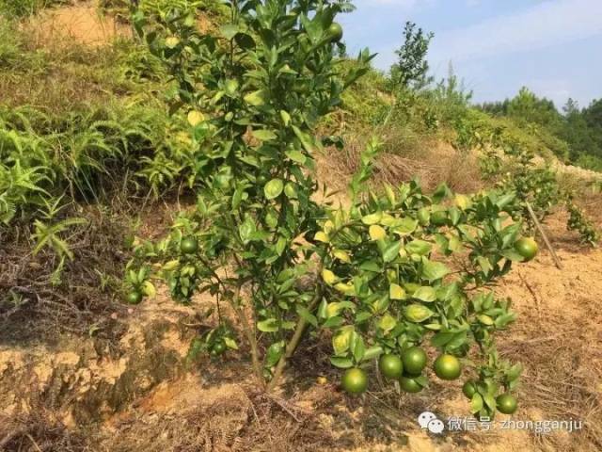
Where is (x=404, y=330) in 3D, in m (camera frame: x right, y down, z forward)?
(0.29, 0.30, 1.44)

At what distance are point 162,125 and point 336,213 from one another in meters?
2.38

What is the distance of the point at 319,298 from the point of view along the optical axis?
1.91m

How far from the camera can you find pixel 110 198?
3.33 meters

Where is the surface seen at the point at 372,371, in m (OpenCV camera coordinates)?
(0.36, 0.73, 2.56)

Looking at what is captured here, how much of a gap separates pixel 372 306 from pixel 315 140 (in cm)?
61

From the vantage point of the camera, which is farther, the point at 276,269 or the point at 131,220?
the point at 131,220

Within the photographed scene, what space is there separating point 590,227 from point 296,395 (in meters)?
3.58

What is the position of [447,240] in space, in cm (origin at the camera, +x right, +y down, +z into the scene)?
(47, 5, 163)

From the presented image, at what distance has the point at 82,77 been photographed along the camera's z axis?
4234mm

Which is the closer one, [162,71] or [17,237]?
[17,237]

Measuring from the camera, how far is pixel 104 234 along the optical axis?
115 inches

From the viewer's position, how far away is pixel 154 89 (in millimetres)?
4465

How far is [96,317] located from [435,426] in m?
1.67

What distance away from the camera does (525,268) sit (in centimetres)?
414

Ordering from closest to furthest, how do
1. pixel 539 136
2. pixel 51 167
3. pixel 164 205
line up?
pixel 51 167 < pixel 164 205 < pixel 539 136

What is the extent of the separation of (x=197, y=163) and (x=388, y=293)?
0.88 meters

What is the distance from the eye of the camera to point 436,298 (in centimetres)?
145

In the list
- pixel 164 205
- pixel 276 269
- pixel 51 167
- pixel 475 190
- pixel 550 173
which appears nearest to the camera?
pixel 276 269

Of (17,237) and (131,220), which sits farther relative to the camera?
(131,220)

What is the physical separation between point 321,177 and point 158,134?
6.33ft

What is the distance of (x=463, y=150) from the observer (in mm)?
7293

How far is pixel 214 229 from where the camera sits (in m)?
2.08
